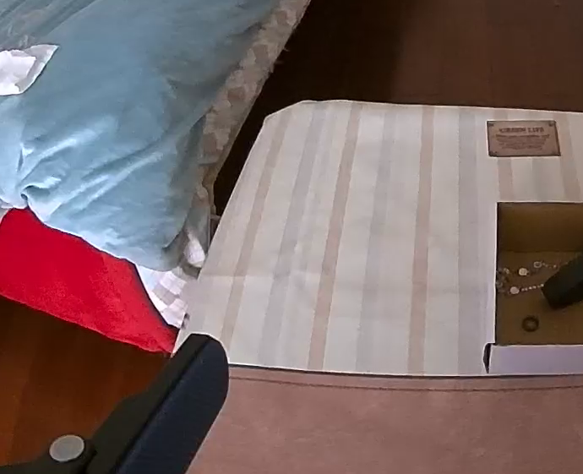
Query: Find the distance between the spot at (526, 299) and the spot at (35, 89). [cm]
Result: 52.3 centimeters
Query: Order the spot at (378, 131) and the spot at (318, 320) by distance to the camera: which is closest?
Result: the spot at (318, 320)
Query: What depth does the camera see the spot at (426, 319) at in cm?
Result: 41.6 centimeters
